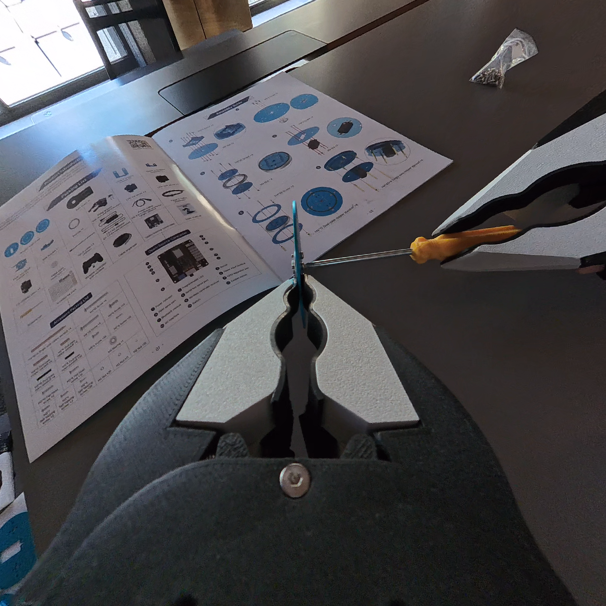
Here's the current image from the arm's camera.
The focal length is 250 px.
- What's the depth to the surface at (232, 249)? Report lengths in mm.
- It's about 219 millimetres away.
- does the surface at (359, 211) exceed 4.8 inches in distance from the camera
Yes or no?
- Yes.
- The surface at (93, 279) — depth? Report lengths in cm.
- 21.2 centimetres from the camera.
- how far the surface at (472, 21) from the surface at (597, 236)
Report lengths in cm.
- ~48.6 centimetres
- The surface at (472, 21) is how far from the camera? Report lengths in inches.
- About 15.1 inches.
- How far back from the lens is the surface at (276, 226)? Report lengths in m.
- 0.234 metres, roughly.
